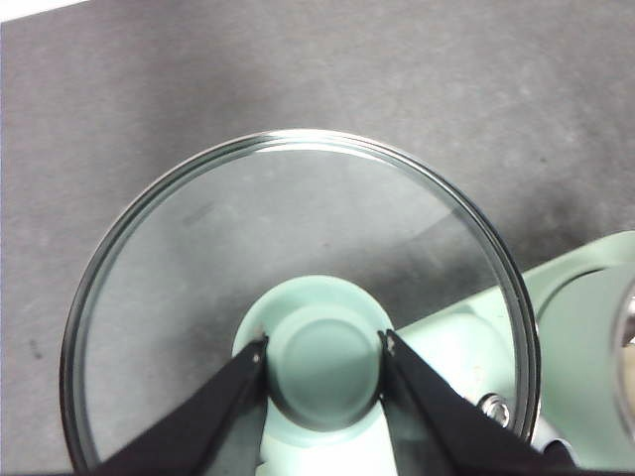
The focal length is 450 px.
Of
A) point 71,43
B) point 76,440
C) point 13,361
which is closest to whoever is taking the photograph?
point 76,440

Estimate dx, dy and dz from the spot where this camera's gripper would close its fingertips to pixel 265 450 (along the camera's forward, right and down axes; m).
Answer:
(0.134, -0.035, 0.091)

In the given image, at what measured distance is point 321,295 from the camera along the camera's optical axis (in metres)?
0.122

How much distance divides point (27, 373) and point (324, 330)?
0.320 m

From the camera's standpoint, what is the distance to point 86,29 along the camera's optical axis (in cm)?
40.2

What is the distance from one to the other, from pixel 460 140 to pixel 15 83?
39.3 centimetres

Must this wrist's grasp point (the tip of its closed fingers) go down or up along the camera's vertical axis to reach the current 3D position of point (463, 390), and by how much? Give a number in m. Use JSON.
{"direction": "down", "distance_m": 0.064}

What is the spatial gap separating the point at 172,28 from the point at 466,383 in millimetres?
385

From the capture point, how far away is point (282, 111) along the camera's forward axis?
1.335 ft

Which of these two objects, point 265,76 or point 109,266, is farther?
point 265,76

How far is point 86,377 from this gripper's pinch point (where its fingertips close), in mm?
80

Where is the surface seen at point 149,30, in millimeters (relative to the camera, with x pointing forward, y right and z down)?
(409, -159, -189)

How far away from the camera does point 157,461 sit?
0.069 metres

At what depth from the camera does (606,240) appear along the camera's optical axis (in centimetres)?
35.3

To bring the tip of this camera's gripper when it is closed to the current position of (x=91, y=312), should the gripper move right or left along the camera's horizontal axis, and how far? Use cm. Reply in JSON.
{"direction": "left", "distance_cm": 7.3}

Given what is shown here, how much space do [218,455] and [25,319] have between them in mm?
332

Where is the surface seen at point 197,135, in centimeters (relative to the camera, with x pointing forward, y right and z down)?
(39.1, -11.0, -9.0)

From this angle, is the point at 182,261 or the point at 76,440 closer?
the point at 76,440

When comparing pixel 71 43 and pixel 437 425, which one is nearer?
pixel 437 425

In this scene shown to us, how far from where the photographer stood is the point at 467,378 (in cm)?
28.0

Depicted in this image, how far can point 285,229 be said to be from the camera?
0.382 metres

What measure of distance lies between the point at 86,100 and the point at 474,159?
1.136 ft

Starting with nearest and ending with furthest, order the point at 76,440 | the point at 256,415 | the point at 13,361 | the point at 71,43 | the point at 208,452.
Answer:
1. the point at 208,452
2. the point at 256,415
3. the point at 76,440
4. the point at 13,361
5. the point at 71,43

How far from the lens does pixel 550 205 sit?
1.370 feet

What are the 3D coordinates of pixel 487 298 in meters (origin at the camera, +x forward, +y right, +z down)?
(0.330, 0.119, 0.044)

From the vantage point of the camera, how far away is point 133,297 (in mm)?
353

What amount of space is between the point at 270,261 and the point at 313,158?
10.0 centimetres
